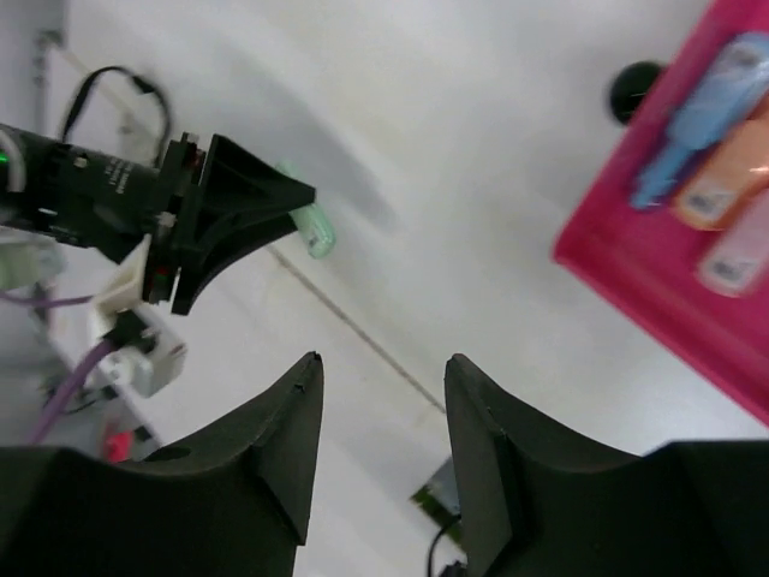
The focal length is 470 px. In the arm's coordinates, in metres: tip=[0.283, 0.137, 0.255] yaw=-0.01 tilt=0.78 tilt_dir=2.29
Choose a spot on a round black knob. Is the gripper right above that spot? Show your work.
Round black knob: pixel (631, 84)
Going straight down, the gripper lands at: (576, 235)
Offset right in the image ≈ 0.041 m
Offset up in the image ≈ 0.093 m
Image right, in the arm's axes = (cos(yaw), sin(yaw)) = (cos(-0.01), sin(-0.01)) = (1.000, -0.010)
Image up, in the arm's axes = (-sin(yaw), cos(yaw)) = (0.010, 1.000)
Move = offset right × image right + offset up × image up = 0.041 × (1.000, -0.010) + 0.093 × (0.010, 1.000) = (0.042, 0.093) m
Goal = tip + move = (0.283, 0.137) + (0.042, 0.093) = (0.325, 0.230) m
Distance to move = √(0.042² + 0.093²) = 0.102 m
Lined up (within 0.02 m)? 0.102 ≥ 0.02, so no
